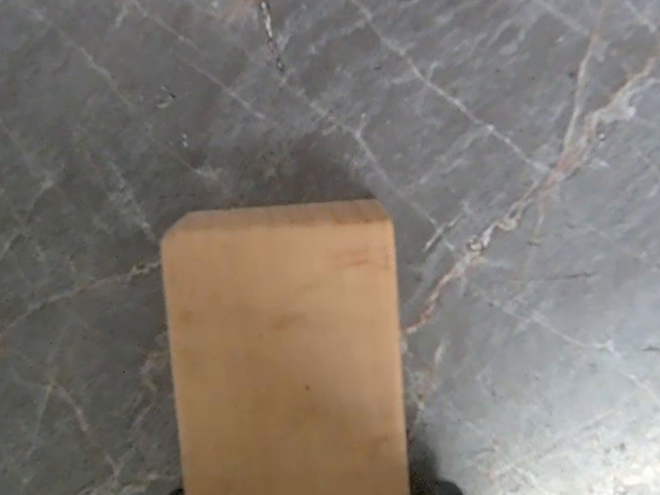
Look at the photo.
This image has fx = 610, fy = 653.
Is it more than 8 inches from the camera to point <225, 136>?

Nope

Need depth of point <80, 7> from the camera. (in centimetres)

About 8.3 centimetres

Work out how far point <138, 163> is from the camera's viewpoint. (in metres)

About 0.088 metres

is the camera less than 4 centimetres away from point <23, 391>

Nope

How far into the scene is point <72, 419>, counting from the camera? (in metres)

About 0.096 metres

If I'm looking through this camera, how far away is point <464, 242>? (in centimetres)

About 9.0 centimetres

